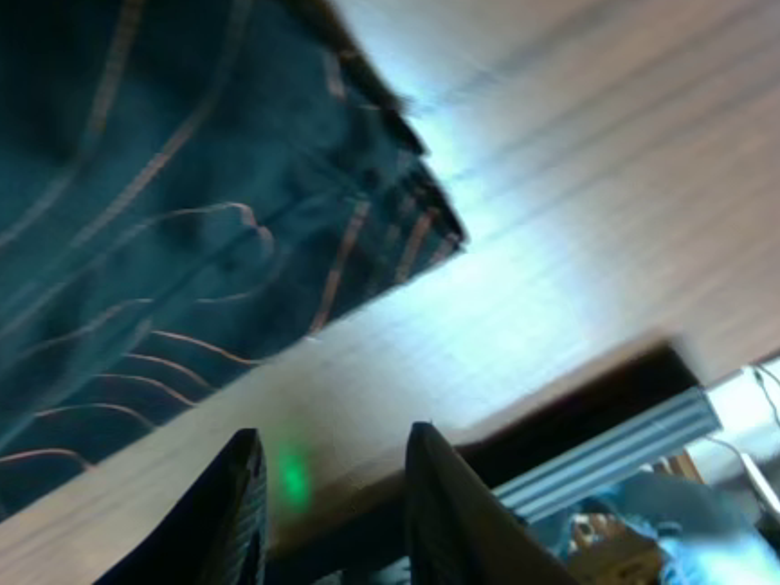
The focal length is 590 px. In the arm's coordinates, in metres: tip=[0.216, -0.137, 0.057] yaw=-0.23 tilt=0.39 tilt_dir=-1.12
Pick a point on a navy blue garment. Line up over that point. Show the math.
Navy blue garment: pixel (98, 188)
Spot straight below the gripper: (262, 219)
Offset right in the image ≈ -0.035 m
Offset up in the image ≈ 0.017 m
Image right, in the arm's axes = (cos(yaw), sin(yaw)) = (cos(-0.23), sin(-0.23)) = (0.974, -0.228)
Image up, in the arm's axes = (-sin(yaw), cos(yaw)) = (0.228, 0.974)
Move = offset right · image right + offset up · image up = -0.035 · (0.974, -0.228) + 0.017 · (0.228, 0.974) = (-0.030, 0.025) m
New position = tip + move = (0.216, -0.137) + (-0.030, 0.025) = (0.186, -0.112) m
Length of the move = √((-0.030)² + 0.025²) = 0.039 m
Lined up to begin with (within 0.02 m)? 0.039 ≥ 0.02, so no
